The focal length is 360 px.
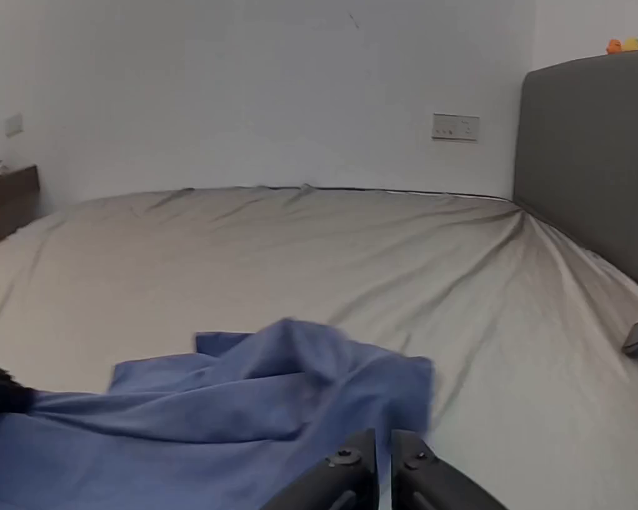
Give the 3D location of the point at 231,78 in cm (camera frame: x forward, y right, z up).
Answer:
(124.6, -35.4, 67.3)

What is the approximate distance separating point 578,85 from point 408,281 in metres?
0.73

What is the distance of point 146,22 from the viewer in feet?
3.89

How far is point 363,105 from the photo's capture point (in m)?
1.23

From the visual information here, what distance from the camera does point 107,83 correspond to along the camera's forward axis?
1296mm

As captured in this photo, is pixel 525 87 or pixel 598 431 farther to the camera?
pixel 525 87

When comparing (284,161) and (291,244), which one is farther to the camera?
(284,161)

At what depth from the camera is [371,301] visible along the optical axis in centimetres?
53.6

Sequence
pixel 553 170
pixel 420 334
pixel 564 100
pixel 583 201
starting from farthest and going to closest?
pixel 553 170 → pixel 564 100 → pixel 583 201 → pixel 420 334

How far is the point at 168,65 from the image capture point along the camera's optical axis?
1249 millimetres

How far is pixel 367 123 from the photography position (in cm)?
125.0

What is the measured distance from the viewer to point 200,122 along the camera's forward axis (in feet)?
4.34

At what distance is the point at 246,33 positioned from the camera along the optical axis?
1.18m

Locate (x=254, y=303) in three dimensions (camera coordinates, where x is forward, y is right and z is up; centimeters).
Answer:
(55.2, -10.3, -7.4)

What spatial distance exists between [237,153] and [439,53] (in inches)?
33.33

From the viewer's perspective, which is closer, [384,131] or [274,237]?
[274,237]

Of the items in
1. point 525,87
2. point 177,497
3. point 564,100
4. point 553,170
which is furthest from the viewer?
point 525,87

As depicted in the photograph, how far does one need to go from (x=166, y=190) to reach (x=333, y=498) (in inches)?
61.54

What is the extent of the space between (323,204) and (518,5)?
106.8 cm

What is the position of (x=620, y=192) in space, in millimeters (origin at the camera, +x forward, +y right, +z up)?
(556, 627, 151)

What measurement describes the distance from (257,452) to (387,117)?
120.9cm

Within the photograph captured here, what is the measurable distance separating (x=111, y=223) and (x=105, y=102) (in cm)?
67.3

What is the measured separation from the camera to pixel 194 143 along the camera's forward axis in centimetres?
135.8
